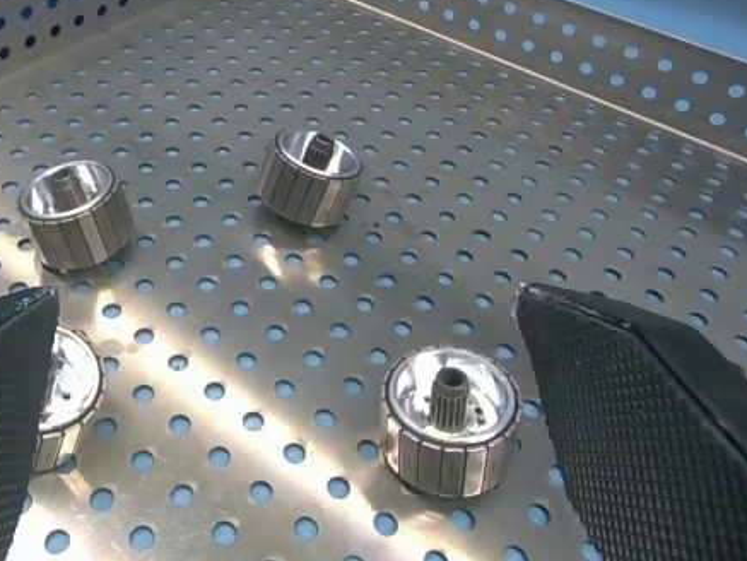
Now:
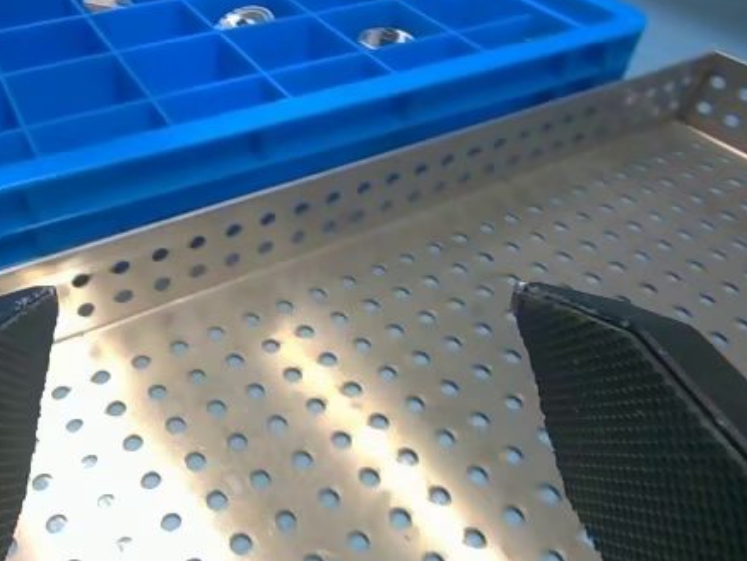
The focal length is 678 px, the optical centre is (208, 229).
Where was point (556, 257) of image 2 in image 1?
[141, 85]
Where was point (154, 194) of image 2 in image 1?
out of view
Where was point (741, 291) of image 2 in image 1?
[288, 85]
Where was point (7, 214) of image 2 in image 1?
out of view
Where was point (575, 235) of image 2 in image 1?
[160, 64]
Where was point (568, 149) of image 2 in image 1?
out of view
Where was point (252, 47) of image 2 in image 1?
out of view
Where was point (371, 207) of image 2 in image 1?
out of view
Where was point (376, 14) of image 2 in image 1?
out of view
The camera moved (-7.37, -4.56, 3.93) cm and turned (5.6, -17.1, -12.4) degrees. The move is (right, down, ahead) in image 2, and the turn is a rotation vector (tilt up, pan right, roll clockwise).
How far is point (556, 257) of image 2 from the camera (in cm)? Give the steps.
In image 1: (141, 85)
Lens distortion: small
Corrected for the turn = (141, 85) rotated by (-5.6, 17.1, 12.4) degrees = (369, 162)
Parallax in x = 369 - 556 = -187 px
Pixels from centre = 369 - 208 = 161 px
Depth = (focal length × move right - pixels from centre × move ahead) / parallax = (678 × (-7.37) - 161 × 3.93) / (-187) = (-4996.86 - 632.73) / (-187) = -5629.59 / (-187) = 30.1 cm
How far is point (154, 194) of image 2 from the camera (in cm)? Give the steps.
In image 1: out of view, so can't triangulate
Depth by eye ≈ 26.6 cm
